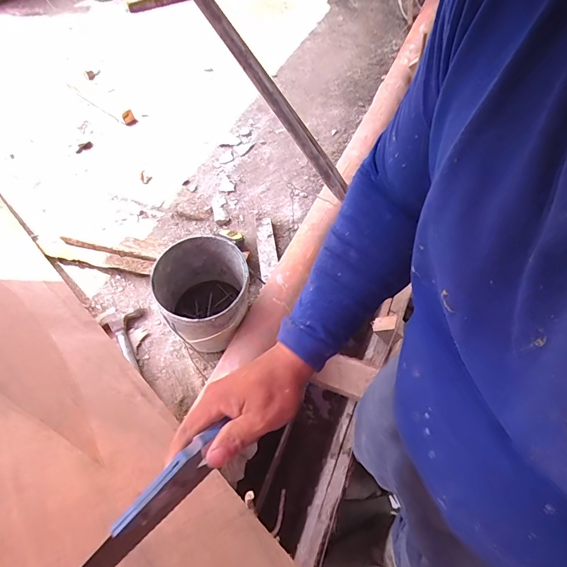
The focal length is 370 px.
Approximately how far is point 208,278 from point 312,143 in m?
0.377

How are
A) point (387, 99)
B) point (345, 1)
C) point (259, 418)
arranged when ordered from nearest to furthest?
point (259, 418)
point (387, 99)
point (345, 1)

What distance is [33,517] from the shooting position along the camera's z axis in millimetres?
395

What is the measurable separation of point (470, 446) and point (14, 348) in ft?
2.087

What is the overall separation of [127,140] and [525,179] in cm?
120.3

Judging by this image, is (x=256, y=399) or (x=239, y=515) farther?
(x=239, y=515)

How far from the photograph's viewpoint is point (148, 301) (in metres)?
0.865

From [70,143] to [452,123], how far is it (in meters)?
1.104

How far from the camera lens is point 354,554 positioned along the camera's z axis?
42.39 inches

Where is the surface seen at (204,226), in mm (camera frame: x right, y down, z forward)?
(-206, -149, 973)

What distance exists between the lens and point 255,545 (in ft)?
1.664

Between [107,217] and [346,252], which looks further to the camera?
[107,217]

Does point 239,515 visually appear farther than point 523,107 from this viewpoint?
Yes

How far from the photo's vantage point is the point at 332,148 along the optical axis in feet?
3.663

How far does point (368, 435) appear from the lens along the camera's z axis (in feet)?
2.171

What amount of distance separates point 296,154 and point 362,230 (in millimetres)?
786

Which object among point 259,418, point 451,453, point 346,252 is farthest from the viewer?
point 346,252

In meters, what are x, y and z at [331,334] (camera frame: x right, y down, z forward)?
(0.049, 0.052, 0.382)

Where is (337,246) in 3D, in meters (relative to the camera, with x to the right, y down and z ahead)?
(0.059, -0.040, 0.407)

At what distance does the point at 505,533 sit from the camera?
0.249 meters

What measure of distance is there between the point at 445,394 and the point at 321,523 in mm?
631

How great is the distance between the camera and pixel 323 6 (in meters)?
1.714

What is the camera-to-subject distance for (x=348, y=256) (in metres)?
0.396
